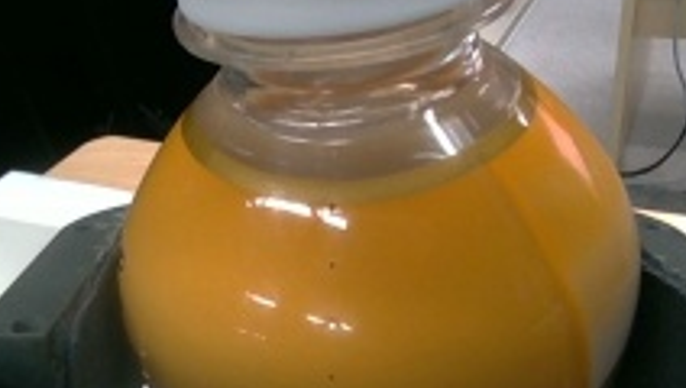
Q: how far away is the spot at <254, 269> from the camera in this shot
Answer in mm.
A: 66 mm.
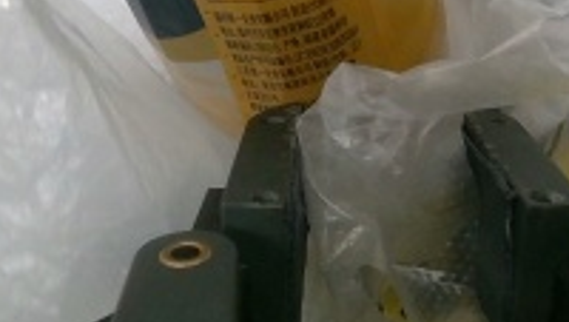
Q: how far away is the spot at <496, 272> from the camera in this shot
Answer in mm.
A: 79 mm.
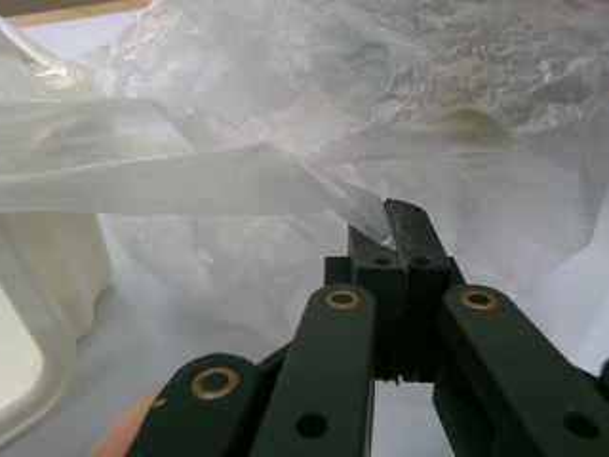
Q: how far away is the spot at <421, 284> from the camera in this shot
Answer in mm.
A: 79 mm.
